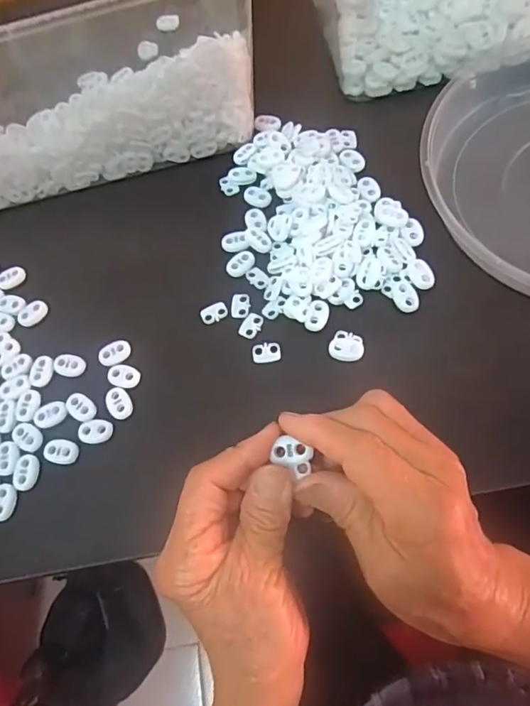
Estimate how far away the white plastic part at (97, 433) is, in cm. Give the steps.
Opposite edges: (77, 431), (113, 431)
True size ≈ 2.3 cm
Size in the image = 113 - 77 = 36 px
Focal length ≈ 510 px
Distance = focal length · true size / size in the image = 510 · 2.3 / 36 = 32.6 cm
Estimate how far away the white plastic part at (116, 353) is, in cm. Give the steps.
Opposite edges: (98, 360), (130, 346)
True size ≈ 2.4 cm
Size in the image = √((130 - 98)² + (360 - 346)²) = 35 px
Distance = focal length · true size / size in the image = 510 · 2.4 / 35 = 35.0 cm
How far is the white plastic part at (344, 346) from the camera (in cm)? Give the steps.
Opposite edges: (328, 348), (364, 348)
True size ≈ 2.4 cm
Size in the image = 364 - 328 = 36 px
Distance = focal length · true size / size in the image = 510 · 2.4 / 36 = 34.0 cm
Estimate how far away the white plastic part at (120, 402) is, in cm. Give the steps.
Opposite edges: (119, 387), (119, 420)
True size ≈ 2.2 cm
Size in the image = 420 - 387 = 33 px
Distance = focal length · true size / size in the image = 510 · 2.2 / 33 = 34.0 cm
